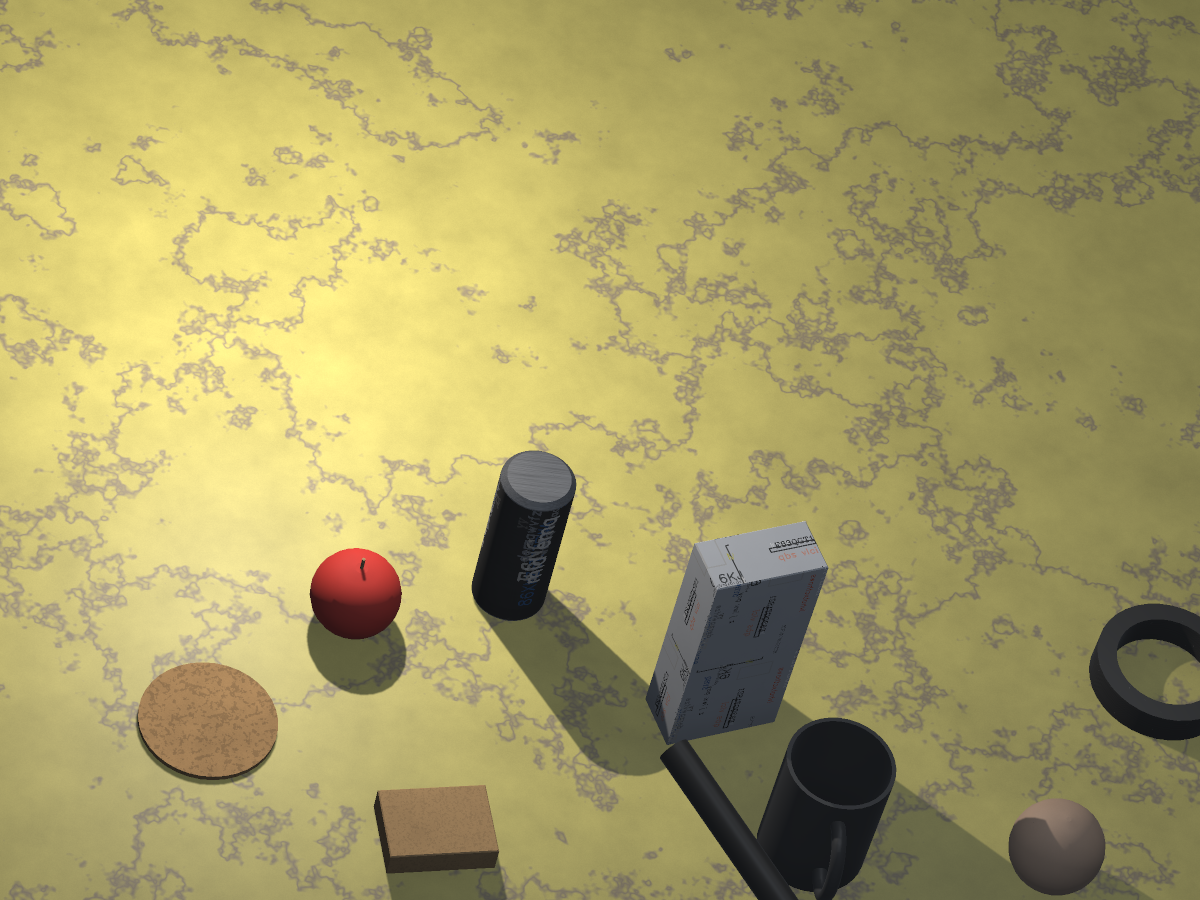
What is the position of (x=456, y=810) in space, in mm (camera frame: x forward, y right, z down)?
(3351, -97, 244)

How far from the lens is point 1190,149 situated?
12.822ft

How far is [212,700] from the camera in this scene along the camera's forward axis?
133.58 inches

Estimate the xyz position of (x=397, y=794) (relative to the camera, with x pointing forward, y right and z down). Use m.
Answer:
(3.350, -0.137, 0.233)

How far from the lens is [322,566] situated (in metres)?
3.430

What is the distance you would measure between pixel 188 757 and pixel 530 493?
0.295 metres

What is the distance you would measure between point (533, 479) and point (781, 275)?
16.52 inches

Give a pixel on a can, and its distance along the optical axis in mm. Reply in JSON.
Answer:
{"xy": [523, 535], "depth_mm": 3409}

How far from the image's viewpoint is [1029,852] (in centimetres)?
338.1

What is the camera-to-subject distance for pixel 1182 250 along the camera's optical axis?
3837 millimetres

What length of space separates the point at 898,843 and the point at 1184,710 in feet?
0.798

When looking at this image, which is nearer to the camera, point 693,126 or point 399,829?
point 399,829

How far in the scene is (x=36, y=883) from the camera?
327.8 cm

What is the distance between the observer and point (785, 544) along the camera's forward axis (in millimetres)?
3343

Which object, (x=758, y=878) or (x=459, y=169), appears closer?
(x=758, y=878)

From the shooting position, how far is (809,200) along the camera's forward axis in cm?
379.9

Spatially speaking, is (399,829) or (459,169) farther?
(459,169)

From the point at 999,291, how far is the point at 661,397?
30.1 centimetres
